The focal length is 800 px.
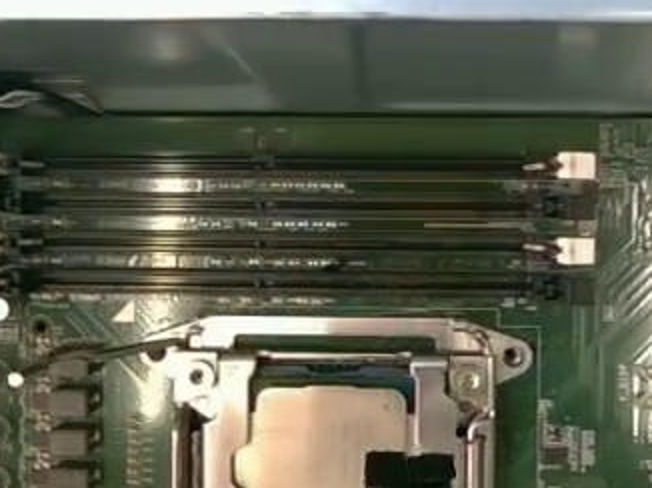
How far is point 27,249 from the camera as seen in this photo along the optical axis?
21.0 centimetres

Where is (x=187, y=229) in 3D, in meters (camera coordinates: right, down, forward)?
(-0.037, -0.004, 0.212)

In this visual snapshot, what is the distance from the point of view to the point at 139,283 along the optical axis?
0.214 metres

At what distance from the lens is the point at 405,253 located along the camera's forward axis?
0.208 m

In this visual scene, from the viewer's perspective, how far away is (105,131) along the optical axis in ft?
0.696

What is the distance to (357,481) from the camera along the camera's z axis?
20.6 cm

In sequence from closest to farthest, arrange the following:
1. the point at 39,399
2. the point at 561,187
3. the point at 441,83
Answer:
the point at 441,83, the point at 561,187, the point at 39,399

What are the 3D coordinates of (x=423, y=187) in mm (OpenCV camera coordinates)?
(25, -15, 207)

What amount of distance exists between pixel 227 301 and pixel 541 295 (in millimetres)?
82

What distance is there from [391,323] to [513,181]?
49mm

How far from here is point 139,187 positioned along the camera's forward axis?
0.212 metres

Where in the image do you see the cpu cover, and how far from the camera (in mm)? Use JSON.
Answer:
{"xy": [323, 341], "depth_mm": 210}

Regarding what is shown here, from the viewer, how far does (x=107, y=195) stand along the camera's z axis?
212 mm

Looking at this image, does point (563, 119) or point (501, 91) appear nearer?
point (501, 91)

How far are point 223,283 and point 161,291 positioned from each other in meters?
0.017

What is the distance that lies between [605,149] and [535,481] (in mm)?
89

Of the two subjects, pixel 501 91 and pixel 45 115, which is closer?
pixel 501 91

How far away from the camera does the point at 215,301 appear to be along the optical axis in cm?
21.3
